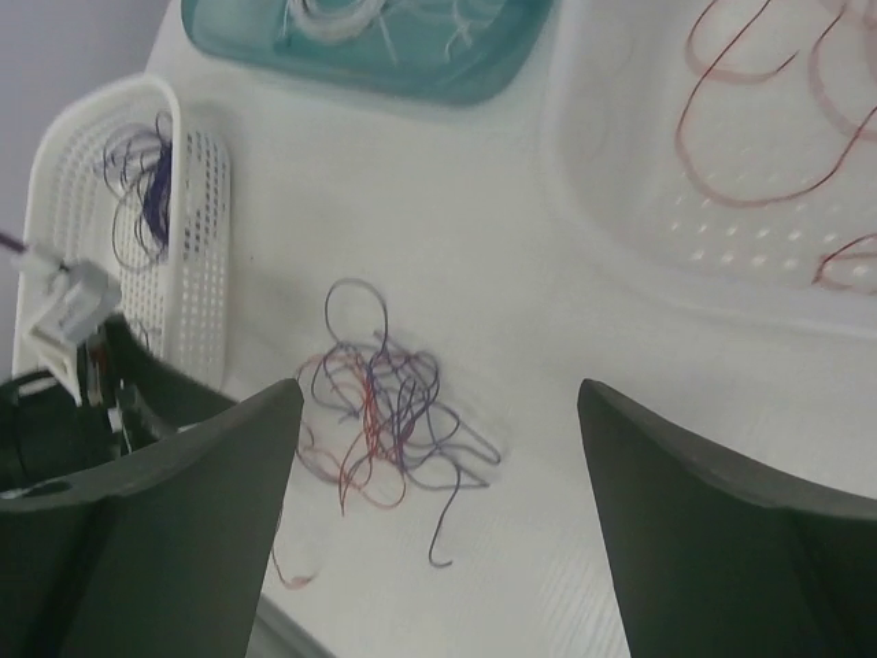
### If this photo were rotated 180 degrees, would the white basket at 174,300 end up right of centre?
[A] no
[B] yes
B

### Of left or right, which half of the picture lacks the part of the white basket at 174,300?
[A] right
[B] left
A

